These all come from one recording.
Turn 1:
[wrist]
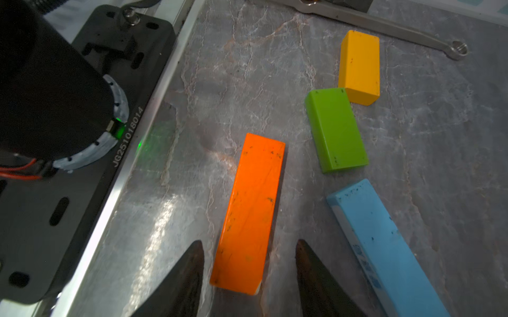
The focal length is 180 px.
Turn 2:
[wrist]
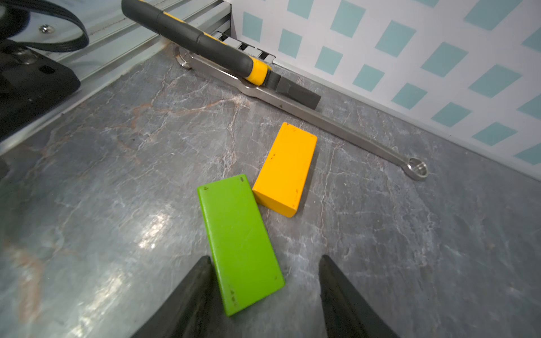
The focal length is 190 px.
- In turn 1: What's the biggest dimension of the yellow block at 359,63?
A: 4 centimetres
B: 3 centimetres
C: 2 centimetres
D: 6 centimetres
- D: 6 centimetres
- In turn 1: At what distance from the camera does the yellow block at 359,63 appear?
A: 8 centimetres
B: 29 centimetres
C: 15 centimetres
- C: 15 centimetres
